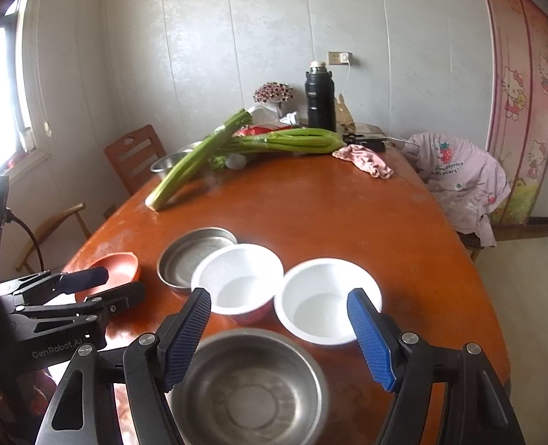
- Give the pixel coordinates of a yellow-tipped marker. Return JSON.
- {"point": null}
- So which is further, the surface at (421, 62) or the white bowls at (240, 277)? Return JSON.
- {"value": "surface at (421, 62)"}
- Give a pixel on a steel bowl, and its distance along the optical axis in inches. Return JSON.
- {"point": [251, 391], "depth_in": 7.5}
